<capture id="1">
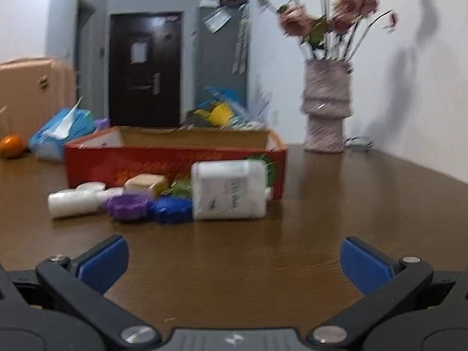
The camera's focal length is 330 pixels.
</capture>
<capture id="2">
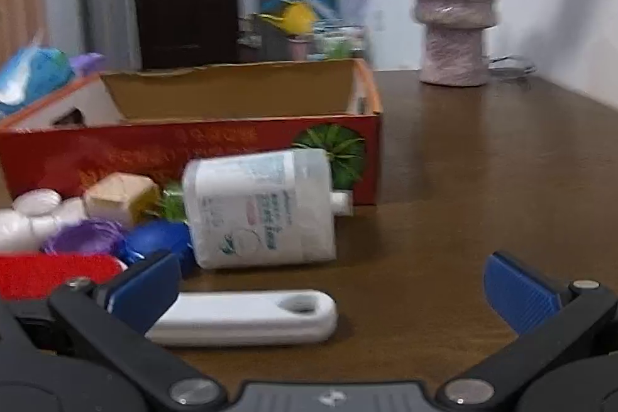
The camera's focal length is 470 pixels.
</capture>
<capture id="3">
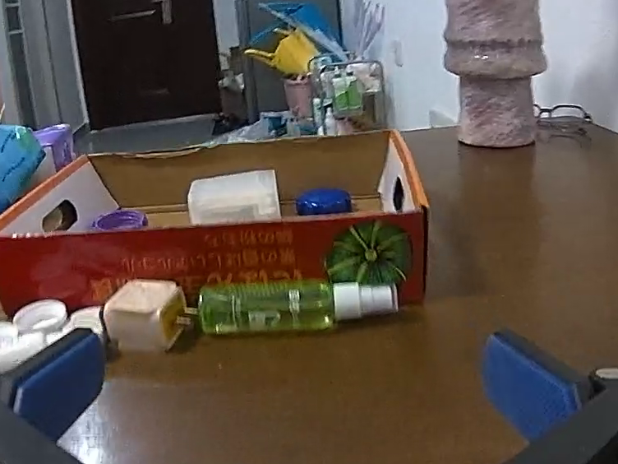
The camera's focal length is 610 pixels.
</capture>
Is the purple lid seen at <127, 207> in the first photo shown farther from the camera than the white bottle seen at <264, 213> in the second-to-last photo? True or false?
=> True.
